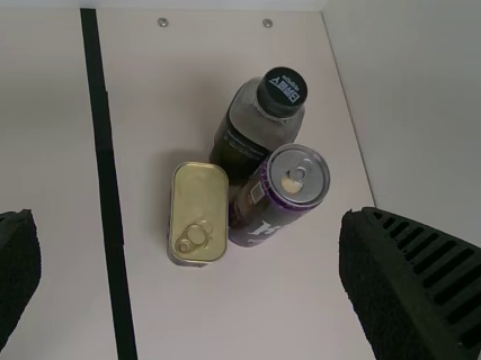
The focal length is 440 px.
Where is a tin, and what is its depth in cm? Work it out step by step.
Location: (198, 213)
Edges: (196, 265), (201, 163)
Apparent size = √((201 - 196)² + (265 - 163)²) = 102 px
Physical size ≈ 10.3 cm
Distance = focal length × physical size / apparent size = 440 × 10.3 / 102 = 44.4 cm
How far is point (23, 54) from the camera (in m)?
0.49
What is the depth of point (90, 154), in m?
0.48
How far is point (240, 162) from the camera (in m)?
0.43
